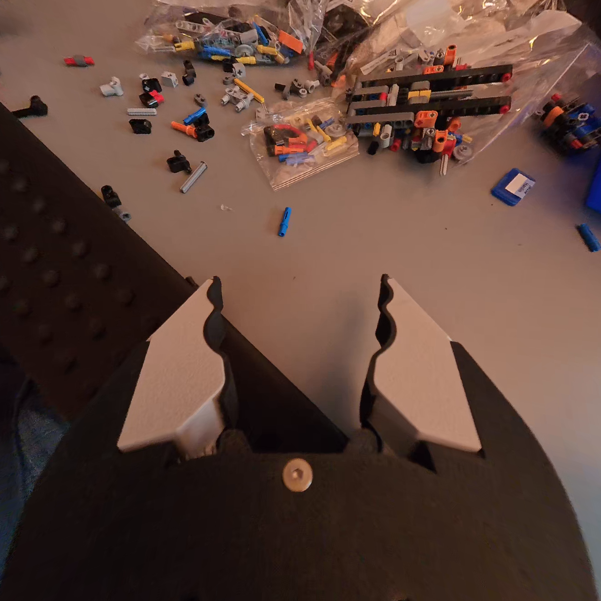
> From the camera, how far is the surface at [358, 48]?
23.9 centimeters
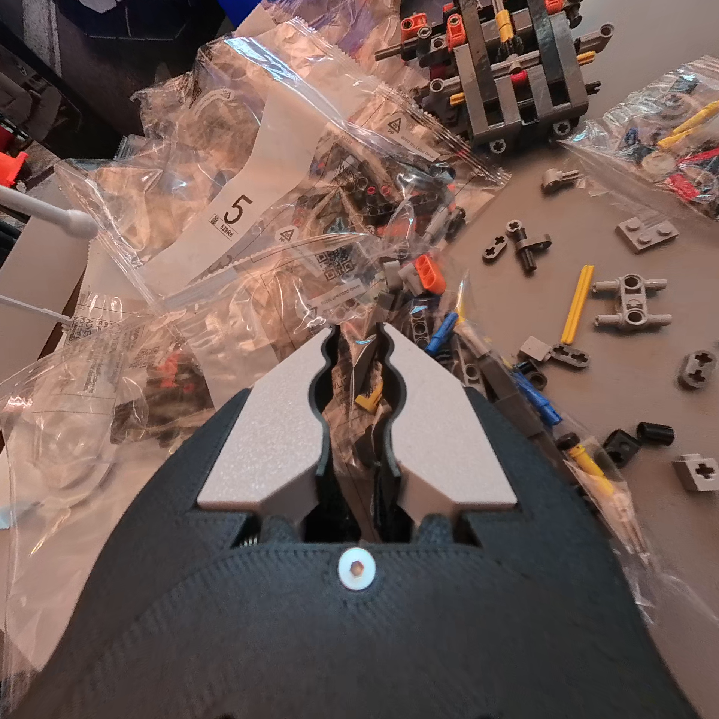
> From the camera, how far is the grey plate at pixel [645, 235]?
13.3 centimeters
